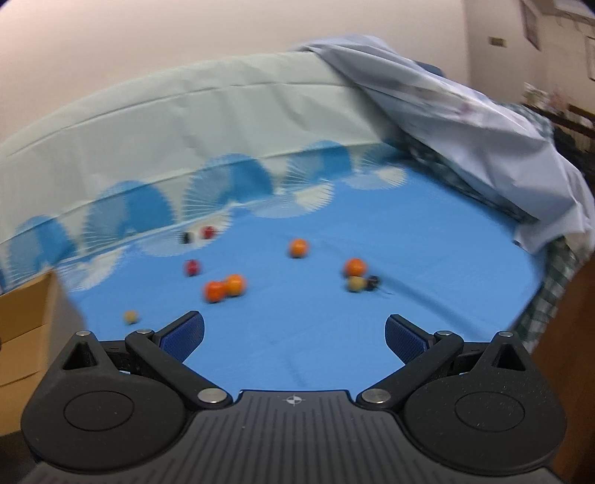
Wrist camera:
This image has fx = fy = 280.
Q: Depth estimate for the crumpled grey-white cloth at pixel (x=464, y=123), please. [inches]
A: That's 24.8 inches.
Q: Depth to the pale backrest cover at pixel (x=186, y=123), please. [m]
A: It's roughly 0.640 metres from the lens.
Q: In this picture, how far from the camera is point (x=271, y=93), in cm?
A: 71.1 centimetres or so.
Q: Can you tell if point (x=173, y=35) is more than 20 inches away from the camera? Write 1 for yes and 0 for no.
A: 1
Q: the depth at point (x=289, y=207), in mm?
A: About 740 millimetres.
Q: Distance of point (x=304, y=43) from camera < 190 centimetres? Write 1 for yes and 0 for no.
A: 1
